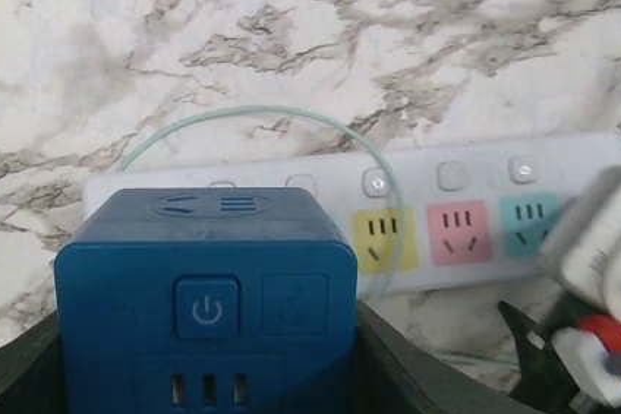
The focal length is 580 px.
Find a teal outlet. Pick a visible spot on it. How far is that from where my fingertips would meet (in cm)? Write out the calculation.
Where the fingertips would meet: pixel (219, 312), depth ≈ 14.9 cm
Teal outlet: pixel (530, 214), depth ≈ 31.4 cm
Ahead = object depth - fingertip depth = 31.4 - 14.9 = 16.5 cm
Right of the fingertips ≈ 16.4 cm
Down from the fingertips ≈ -3.3 cm
Straight-line distance = √(ahead² + right² + down²) = √(16.5² + 16.4² + (-3.3)²) = 23.5 cm
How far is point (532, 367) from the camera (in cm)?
23.9
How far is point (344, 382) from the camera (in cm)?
11.6
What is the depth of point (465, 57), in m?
0.352
